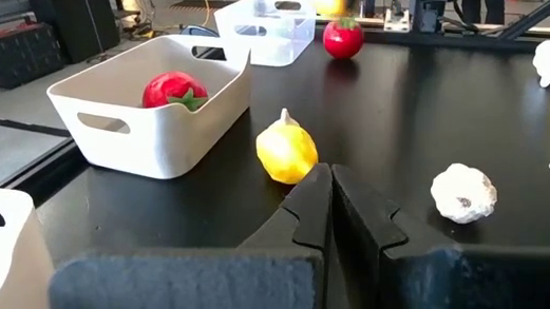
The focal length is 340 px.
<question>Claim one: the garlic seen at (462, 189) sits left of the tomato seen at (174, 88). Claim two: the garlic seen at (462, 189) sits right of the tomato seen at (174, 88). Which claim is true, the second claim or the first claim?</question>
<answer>the second claim</answer>
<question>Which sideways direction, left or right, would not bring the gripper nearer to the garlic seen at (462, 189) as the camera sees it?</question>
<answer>left</answer>
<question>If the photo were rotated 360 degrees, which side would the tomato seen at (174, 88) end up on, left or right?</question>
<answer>left</answer>
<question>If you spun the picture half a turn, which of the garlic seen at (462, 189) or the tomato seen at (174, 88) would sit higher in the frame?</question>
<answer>the garlic</answer>
